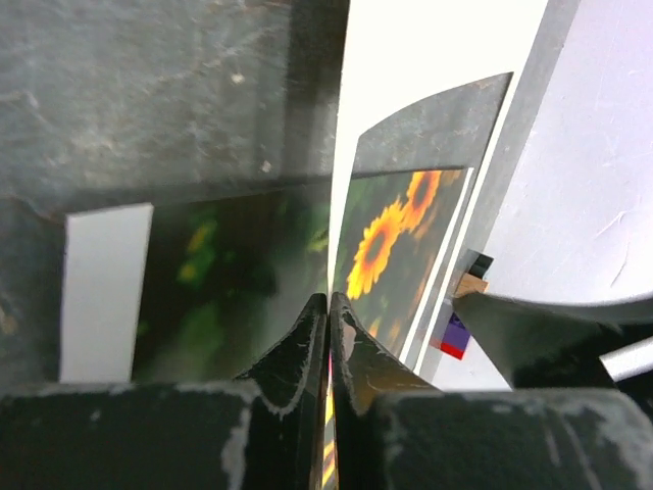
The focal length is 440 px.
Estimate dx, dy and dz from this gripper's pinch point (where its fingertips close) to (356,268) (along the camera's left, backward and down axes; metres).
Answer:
(-0.013, -0.047, -0.008)

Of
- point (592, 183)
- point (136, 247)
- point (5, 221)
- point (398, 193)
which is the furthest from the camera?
point (592, 183)

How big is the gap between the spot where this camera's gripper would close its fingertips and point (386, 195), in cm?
6.5

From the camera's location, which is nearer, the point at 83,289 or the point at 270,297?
the point at 83,289

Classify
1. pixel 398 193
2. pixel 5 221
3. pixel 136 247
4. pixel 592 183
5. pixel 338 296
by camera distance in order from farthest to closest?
pixel 592 183, pixel 398 193, pixel 338 296, pixel 136 247, pixel 5 221

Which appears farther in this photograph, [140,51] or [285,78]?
[285,78]

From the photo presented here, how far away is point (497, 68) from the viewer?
28.2 cm

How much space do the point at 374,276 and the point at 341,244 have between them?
5.8 cm

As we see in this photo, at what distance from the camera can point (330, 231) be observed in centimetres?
15.5

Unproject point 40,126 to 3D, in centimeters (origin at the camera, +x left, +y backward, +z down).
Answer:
(4.1, -6.4, -1.7)

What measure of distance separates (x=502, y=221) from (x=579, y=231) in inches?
3.82

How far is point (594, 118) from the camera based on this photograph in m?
0.538

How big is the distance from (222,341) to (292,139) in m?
0.059

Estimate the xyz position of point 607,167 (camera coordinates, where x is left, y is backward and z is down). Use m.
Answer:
(-0.352, -0.543, -0.096)

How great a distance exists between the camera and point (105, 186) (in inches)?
3.02

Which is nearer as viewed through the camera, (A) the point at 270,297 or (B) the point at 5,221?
(B) the point at 5,221

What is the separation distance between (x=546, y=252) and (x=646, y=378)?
400mm

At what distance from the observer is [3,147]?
6.1 centimetres

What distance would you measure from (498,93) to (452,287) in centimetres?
22.9

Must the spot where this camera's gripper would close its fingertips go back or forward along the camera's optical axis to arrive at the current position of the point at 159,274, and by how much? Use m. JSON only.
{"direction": "back", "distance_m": 0.054}

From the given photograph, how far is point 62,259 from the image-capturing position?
0.246 ft

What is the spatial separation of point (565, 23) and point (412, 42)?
0.400 metres

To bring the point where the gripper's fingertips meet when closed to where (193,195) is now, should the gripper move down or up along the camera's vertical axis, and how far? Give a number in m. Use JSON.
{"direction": "up", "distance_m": 0.030}

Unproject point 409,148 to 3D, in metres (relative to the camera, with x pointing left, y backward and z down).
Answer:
(-0.038, -0.200, -0.044)

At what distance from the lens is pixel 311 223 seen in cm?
14.5

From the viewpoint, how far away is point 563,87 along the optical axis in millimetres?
547

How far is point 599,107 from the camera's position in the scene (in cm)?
53.4
